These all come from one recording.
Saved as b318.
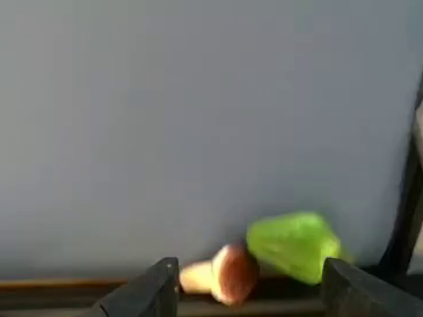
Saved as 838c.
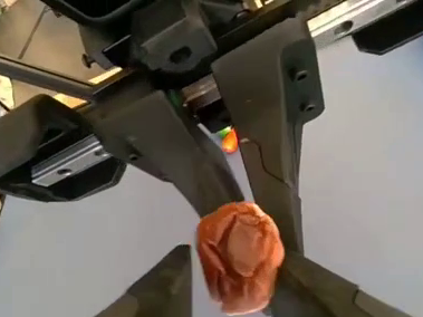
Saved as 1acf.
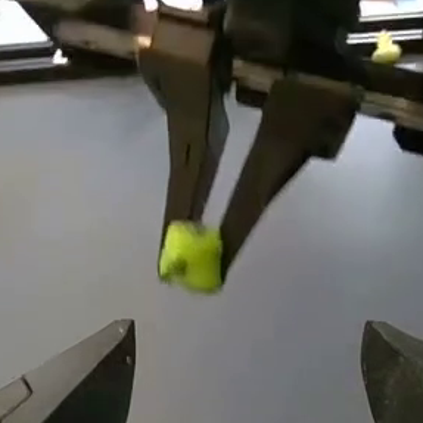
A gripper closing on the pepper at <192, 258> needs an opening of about 22 mm.
